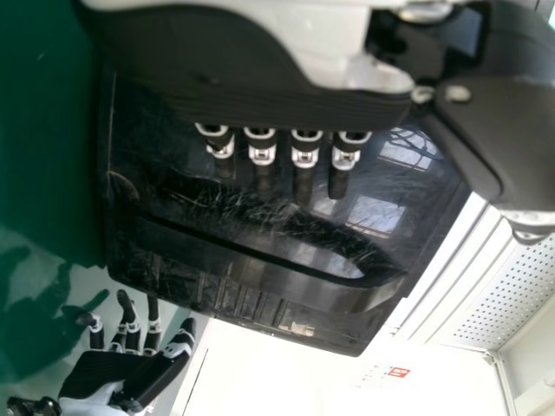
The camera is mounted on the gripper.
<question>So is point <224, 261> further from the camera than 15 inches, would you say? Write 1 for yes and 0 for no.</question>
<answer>0</answer>
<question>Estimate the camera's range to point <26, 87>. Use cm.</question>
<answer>12.7</answer>
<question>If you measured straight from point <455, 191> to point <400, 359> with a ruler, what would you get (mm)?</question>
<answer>735</answer>
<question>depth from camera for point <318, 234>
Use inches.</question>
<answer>7.9</answer>
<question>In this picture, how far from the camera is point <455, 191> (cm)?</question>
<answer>17.8</answer>
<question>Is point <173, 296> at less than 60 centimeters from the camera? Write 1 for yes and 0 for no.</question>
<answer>1</answer>
